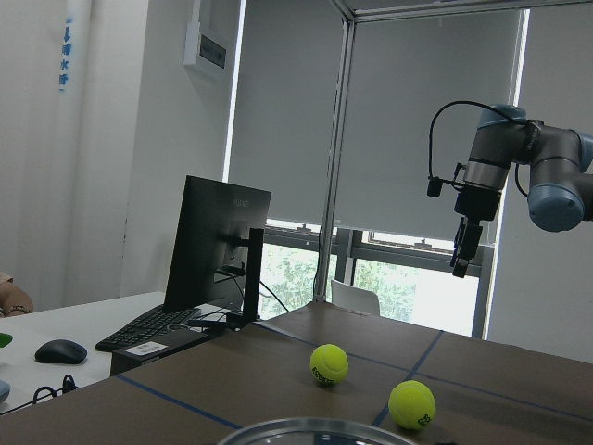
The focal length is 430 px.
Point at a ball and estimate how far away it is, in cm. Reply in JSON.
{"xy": [412, 405], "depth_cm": 61.7}
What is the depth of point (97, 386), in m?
0.65
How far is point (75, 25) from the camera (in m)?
2.14
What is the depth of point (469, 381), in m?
0.85
